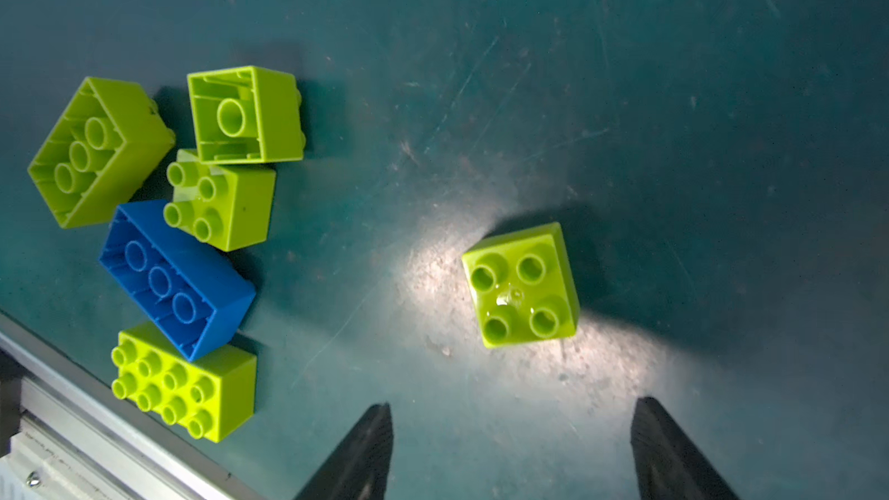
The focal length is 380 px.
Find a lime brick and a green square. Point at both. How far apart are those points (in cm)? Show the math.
Lime brick: at (200, 393), depth: about 16.8 cm
Green square: at (218, 207), depth: about 15.1 cm
Offset across the image: about 8.0 cm
Depth offset = 16.8 - 15.1 = 1.7 cm
Distance = sqrt(offset across the image^2 + depth offset^2) = sqrt(8.0^2 + 1.7^2) = 8.2 cm
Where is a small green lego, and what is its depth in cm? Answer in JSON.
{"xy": [110, 140], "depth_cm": 16.2}
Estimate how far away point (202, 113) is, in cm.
14.1
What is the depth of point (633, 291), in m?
0.13
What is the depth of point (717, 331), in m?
0.13
